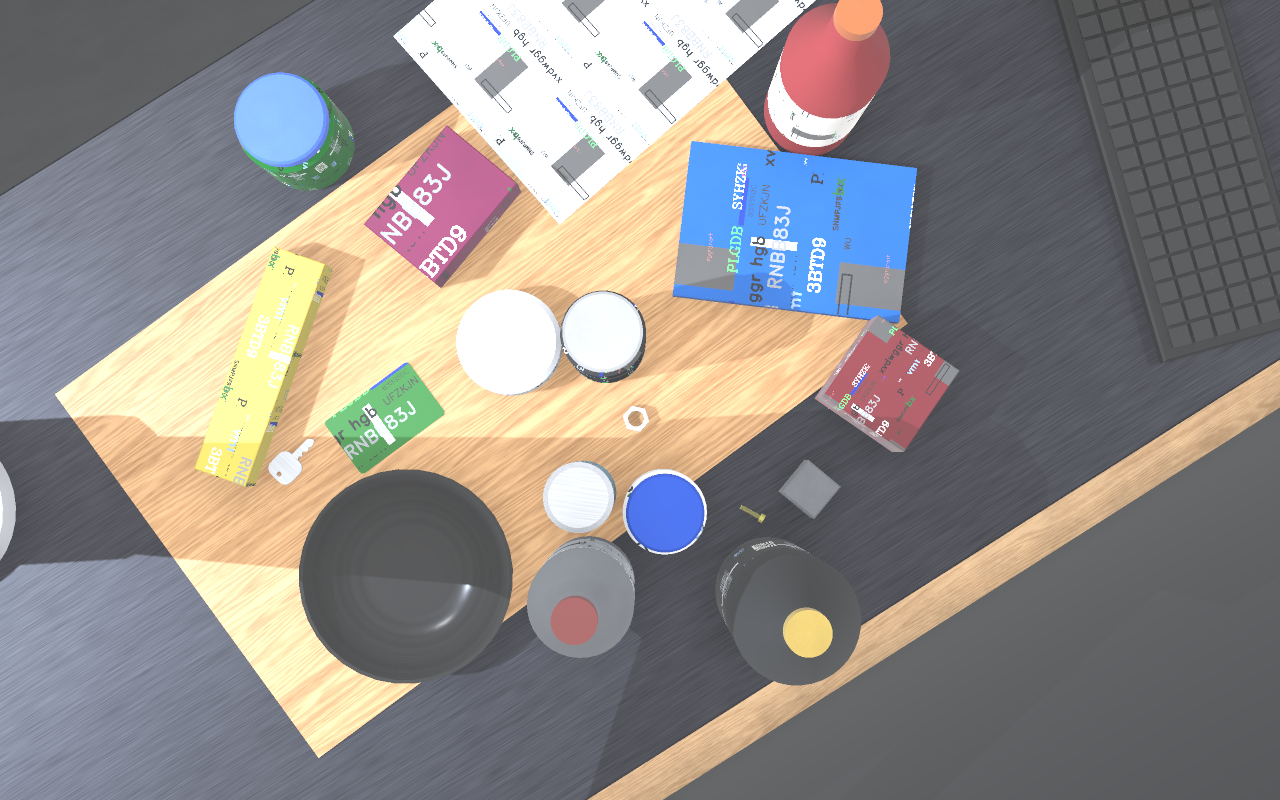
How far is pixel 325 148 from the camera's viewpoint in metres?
1.233

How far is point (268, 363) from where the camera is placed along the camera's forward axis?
4.211 feet

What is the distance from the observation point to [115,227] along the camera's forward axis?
1324 mm

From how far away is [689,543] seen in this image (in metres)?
1.204

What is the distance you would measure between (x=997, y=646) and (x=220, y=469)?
0.934 metres

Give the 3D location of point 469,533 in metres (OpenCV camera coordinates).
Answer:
(-0.139, 0.109, 1.303)

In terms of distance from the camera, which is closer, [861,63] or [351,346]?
[861,63]

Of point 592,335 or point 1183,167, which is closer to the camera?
point 592,335

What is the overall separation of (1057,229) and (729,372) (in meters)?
0.298

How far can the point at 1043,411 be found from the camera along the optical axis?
51.98 inches

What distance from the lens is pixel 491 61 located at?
4.352 ft

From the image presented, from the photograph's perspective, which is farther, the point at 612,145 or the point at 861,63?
the point at 612,145

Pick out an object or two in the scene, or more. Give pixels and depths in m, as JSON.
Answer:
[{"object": "key", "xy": [289, 463], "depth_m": 1.313}]

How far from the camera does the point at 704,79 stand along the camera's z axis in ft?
4.352

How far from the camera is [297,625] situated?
131.2 centimetres

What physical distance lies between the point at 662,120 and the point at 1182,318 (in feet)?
1.501

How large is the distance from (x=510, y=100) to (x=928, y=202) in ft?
1.175

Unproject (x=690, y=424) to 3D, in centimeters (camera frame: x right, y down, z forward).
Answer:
(4.2, 2.0, 131.8)
